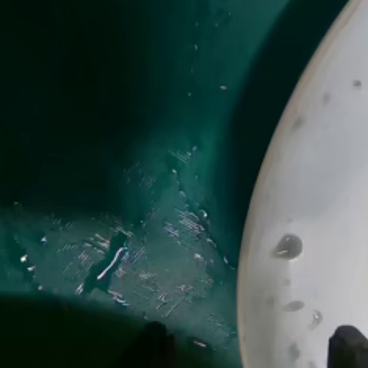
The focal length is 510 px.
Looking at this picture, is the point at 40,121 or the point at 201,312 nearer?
the point at 40,121

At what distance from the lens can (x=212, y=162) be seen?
0.108 metres

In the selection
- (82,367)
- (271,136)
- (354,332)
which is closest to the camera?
(354,332)

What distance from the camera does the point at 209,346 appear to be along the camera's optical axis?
0.129m

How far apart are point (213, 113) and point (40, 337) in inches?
2.56

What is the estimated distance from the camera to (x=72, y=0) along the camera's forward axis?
0.092m

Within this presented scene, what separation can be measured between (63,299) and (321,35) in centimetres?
8.0

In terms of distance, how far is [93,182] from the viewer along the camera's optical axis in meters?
0.107

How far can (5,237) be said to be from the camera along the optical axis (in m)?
0.110

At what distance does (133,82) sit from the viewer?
10.0cm

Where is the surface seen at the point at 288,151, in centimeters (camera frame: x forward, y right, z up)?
(10.6, 2.2, 0.7)

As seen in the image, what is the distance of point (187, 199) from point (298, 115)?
3.0cm

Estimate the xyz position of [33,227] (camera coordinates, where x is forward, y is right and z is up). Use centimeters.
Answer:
(11.0, -3.0, -0.9)

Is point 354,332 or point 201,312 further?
point 201,312

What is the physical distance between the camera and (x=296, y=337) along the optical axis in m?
0.127

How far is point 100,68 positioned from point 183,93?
0.054 feet

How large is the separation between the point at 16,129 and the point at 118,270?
0.123 feet

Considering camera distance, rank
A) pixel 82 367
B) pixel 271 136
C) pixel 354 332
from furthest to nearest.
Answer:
pixel 82 367 → pixel 271 136 → pixel 354 332

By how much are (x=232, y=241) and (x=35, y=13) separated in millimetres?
62

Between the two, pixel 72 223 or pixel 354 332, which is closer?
pixel 354 332

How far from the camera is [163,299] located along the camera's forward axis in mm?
121

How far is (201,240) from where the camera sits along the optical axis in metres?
0.116

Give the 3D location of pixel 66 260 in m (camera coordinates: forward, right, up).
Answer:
(0.114, -0.025, -0.016)
